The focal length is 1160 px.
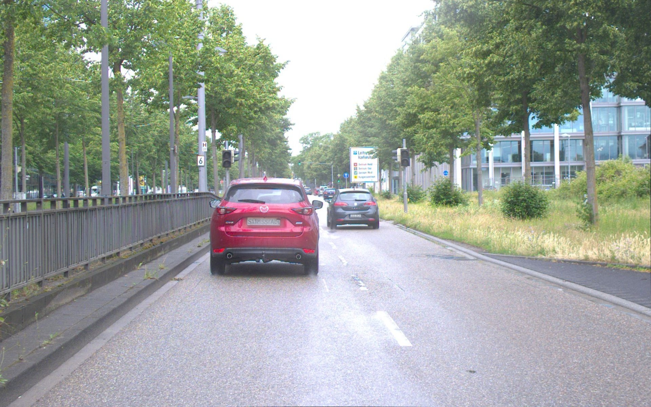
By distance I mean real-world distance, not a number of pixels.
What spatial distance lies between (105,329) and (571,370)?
4.67 m

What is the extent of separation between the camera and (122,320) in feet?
41.5

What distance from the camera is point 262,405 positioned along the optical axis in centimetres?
813

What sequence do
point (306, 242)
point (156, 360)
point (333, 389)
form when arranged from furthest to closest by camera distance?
1. point (306, 242)
2. point (156, 360)
3. point (333, 389)

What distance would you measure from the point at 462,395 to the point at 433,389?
0.25m

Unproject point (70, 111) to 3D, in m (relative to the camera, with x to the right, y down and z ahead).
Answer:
(-15.55, -5.36, 71.42)

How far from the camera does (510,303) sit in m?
15.2

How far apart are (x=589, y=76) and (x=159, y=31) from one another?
15.5 metres

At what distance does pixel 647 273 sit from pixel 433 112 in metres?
42.6

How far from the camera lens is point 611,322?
1314cm

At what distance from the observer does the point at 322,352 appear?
35.5ft

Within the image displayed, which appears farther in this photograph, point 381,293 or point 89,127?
point 89,127

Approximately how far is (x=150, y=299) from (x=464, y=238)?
17987mm

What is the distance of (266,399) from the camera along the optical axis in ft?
27.6

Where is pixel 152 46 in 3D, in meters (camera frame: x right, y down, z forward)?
(-3.23, -2.87, 21.96)

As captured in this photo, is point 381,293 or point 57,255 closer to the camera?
point 57,255

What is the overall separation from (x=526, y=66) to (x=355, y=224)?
867 centimetres

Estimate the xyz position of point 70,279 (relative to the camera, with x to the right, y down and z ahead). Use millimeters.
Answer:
(-2975, 941, 13679)

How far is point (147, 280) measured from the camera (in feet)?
55.4

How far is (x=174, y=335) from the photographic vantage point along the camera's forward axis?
11832 millimetres

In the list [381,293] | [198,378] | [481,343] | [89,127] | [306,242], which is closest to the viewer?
[198,378]

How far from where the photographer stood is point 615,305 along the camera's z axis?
15.0 meters

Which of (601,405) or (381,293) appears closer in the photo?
(601,405)
